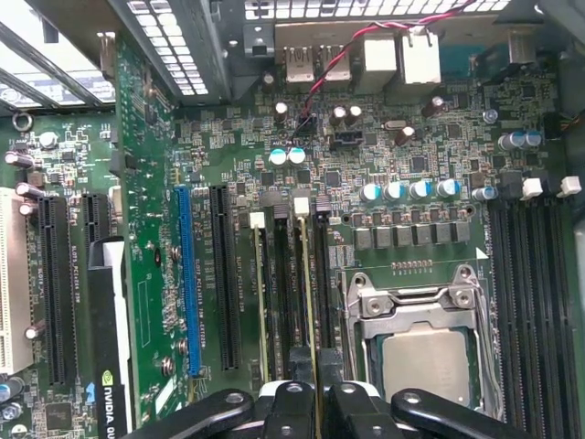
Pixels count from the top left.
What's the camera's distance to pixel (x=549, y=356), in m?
About 0.189 m.
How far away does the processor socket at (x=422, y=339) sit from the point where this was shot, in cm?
About 18.1 cm.
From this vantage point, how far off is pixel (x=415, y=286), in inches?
About 7.4 in.
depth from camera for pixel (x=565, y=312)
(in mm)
About 191 mm.
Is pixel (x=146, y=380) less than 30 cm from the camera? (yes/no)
Yes.
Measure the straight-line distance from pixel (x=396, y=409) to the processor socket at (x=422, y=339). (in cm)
About 8.7 cm.
